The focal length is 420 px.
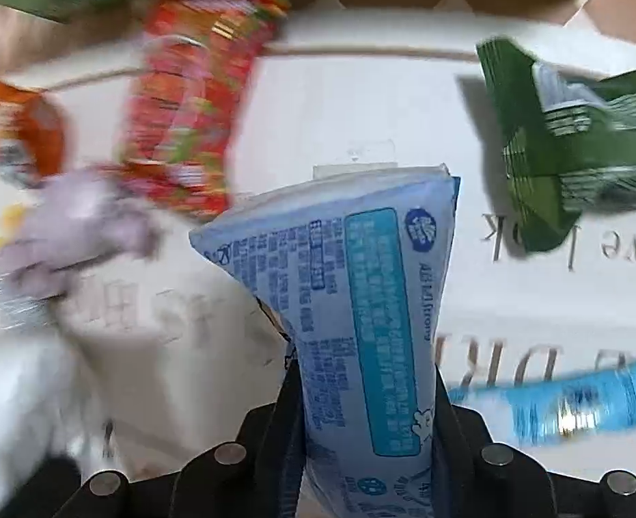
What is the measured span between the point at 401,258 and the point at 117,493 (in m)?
0.077

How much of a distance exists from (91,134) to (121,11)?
0.085 meters

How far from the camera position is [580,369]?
16.9cm

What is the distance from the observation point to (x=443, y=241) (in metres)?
0.086

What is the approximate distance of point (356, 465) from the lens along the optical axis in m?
0.097

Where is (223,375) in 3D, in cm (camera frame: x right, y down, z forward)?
(-5.4, 6.4, 22.6)

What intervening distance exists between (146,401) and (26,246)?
0.408 feet

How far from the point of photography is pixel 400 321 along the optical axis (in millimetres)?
88

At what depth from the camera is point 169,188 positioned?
0.665 feet

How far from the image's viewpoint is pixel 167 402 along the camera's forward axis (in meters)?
0.242

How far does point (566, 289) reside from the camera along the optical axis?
0.170 m

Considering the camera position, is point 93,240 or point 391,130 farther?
point 93,240

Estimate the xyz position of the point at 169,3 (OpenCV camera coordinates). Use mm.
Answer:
(-91, -149, 205)

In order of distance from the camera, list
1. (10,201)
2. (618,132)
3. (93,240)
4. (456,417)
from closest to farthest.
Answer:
1. (456,417)
2. (618,132)
3. (93,240)
4. (10,201)

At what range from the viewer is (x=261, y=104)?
20.4 cm

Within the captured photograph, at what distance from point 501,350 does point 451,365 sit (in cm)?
2.5

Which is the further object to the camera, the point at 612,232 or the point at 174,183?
the point at 174,183
